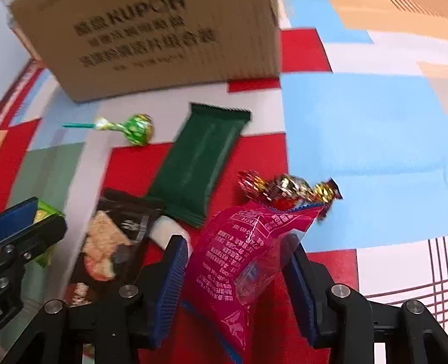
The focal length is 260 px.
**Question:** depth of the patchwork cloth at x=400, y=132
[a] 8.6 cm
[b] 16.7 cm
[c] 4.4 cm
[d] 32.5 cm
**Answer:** [b]

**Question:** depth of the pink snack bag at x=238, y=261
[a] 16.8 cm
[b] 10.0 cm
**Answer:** [b]

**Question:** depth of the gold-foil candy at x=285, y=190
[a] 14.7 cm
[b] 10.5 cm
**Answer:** [a]

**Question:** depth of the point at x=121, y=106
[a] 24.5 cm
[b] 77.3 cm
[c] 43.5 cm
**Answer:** [a]

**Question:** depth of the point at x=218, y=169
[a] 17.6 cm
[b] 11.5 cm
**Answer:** [a]

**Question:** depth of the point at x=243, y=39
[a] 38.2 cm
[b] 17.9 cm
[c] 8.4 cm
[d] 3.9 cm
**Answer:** [b]

